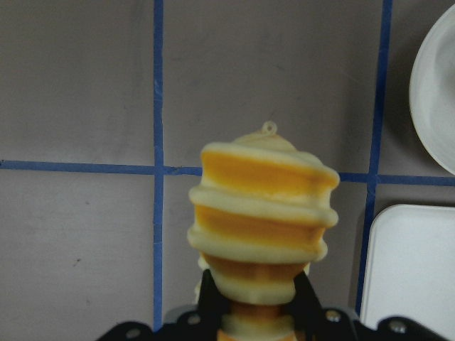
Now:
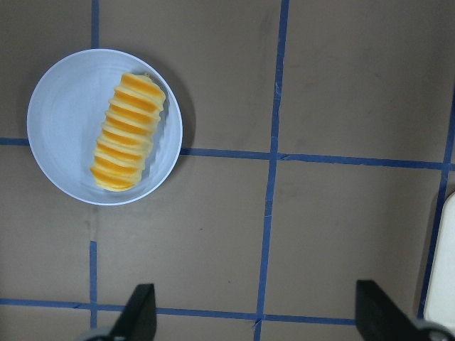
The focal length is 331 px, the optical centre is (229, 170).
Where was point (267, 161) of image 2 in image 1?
[152, 176]
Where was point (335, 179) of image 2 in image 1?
hidden
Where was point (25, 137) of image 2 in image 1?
out of view
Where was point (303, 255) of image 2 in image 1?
hidden
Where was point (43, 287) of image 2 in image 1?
out of view
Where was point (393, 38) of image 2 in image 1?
[296, 21]
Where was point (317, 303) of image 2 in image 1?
out of view
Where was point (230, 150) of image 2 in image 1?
[106, 164]
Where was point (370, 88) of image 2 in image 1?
[272, 83]
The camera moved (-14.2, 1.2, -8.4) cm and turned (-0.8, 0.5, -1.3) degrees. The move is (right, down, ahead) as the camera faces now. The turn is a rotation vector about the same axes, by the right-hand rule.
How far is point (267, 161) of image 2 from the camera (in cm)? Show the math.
Match in image 1: (152, 176)
Lens distortion: small
Without the rotation = (152, 176) rotated by (0.8, -0.5, 1.3) degrees = (149, 170)
Shift in x = 149 - 267 = -118 px
Pixels from centre = 149 - 229 = -80 px
Depth = (focal length × move right - pixels from centre × move ahead) / shift = (331 × (-14.2) - (-80) × (-8.4)) / (-118) = (-4700.2 - 672) / (-118) = -5372.2 / (-118) = 45.5 cm
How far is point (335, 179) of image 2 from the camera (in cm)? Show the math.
Match in image 1: hidden, so can't triangulate
Estimated depth ≈ 45.6 cm
